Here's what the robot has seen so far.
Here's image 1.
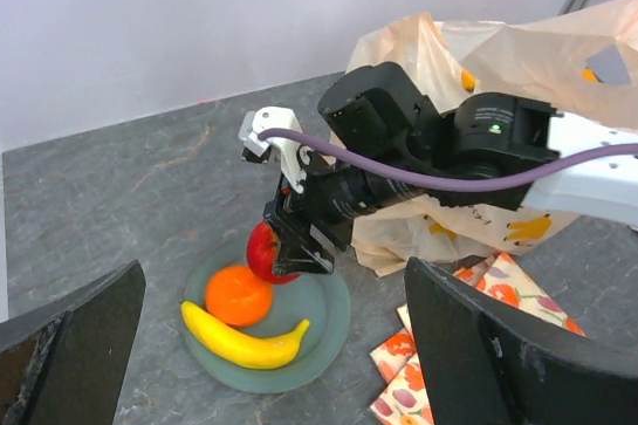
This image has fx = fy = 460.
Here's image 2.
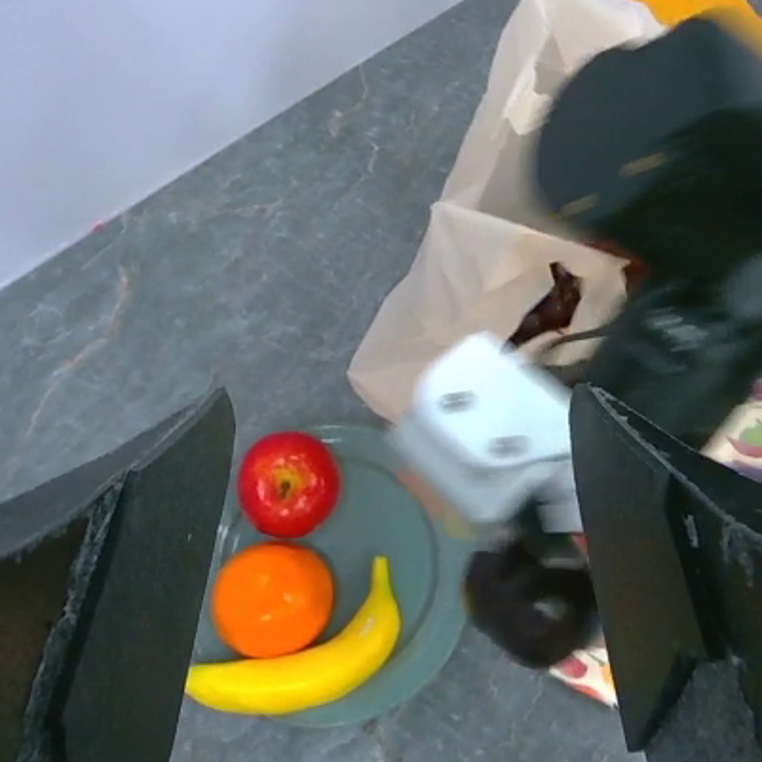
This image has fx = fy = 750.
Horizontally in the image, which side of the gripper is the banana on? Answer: left
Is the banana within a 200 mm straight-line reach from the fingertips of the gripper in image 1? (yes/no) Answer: no
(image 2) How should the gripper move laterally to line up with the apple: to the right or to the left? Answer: left
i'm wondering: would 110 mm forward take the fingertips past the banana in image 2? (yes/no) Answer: yes
